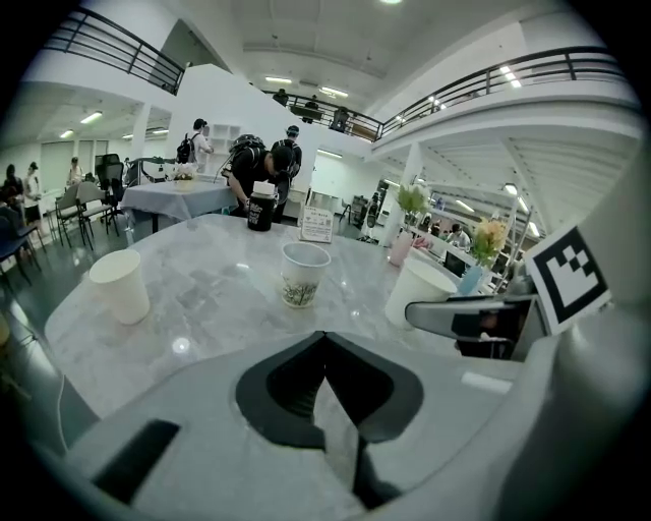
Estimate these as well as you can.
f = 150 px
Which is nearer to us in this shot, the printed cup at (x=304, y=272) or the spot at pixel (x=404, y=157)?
The printed cup at (x=304, y=272).
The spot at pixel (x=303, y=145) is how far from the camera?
2.92 metres.
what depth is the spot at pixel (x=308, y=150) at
2.99 metres.
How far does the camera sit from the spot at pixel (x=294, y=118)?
2.62 metres.
